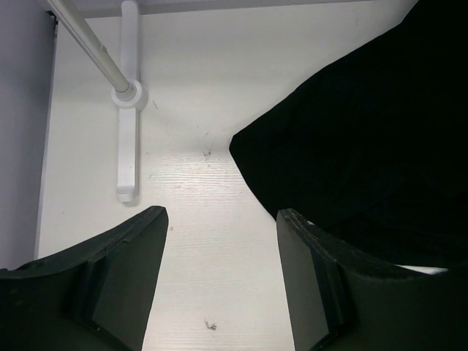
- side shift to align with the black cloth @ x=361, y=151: 0.21m right.
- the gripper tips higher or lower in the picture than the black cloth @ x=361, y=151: Lower.
